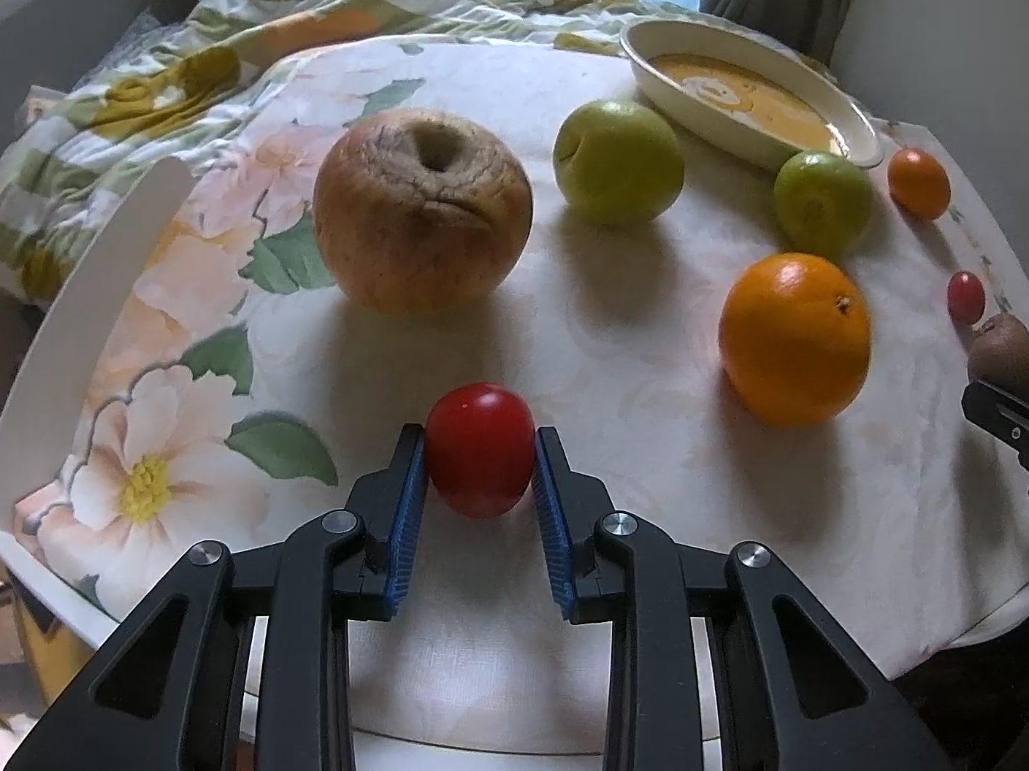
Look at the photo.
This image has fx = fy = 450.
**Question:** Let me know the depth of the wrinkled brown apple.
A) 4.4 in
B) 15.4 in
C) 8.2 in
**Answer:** A

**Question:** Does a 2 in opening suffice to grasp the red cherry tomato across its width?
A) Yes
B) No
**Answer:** A

